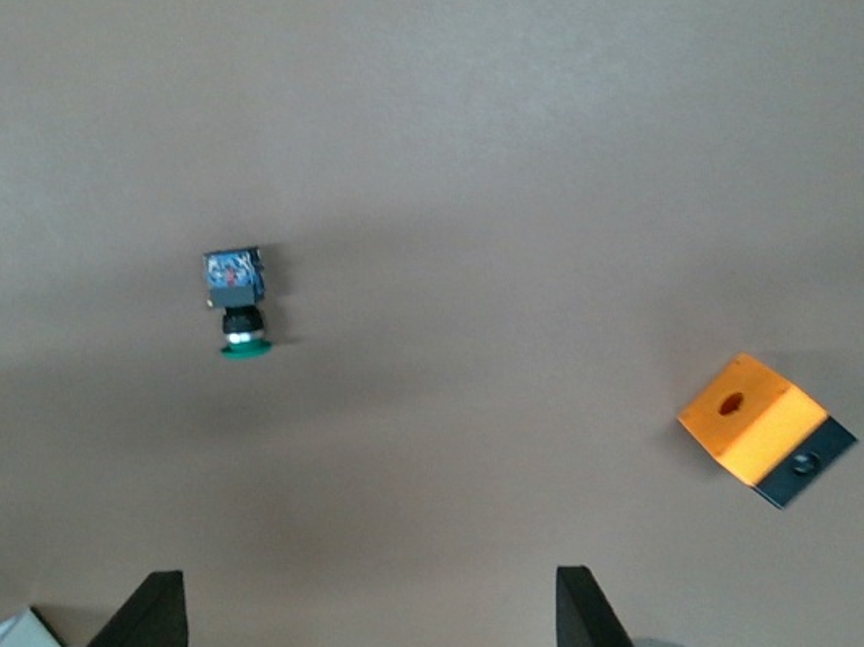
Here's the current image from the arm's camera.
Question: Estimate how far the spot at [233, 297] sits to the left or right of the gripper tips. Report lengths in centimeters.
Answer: left 11.3

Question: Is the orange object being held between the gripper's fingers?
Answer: No, it is lying on the surface away from the fingers.

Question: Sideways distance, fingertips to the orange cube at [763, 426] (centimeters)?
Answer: right 24.9

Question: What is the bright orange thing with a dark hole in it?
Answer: An orange block with a black part

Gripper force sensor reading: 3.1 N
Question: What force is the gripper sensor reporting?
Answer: The gripper force sensor reports 3.1 N.

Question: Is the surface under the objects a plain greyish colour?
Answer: Yes, the surface is plain and greyish.

